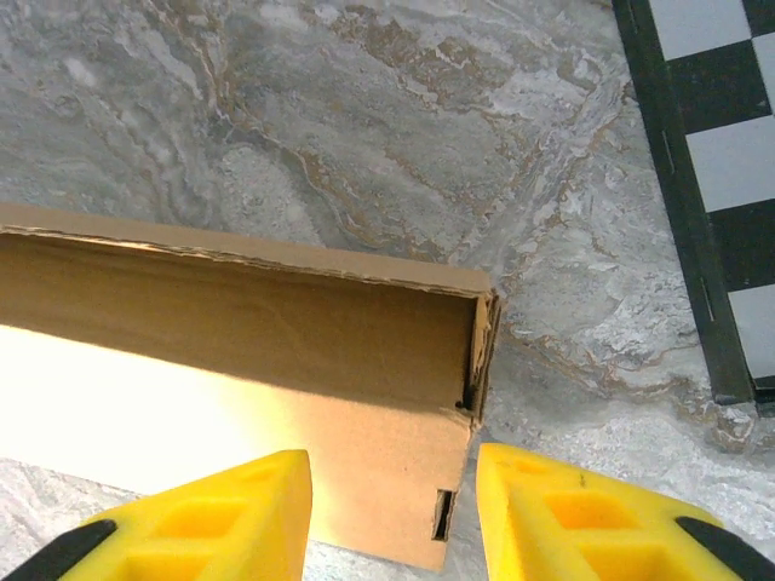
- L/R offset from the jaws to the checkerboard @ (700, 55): 154 mm to the right
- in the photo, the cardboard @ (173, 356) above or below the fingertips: above
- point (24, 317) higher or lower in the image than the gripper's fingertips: higher
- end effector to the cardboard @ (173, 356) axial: 55 mm
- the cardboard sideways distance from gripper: 68 mm to the left
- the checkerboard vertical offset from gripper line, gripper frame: 79 mm up
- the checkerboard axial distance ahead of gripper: 189 mm
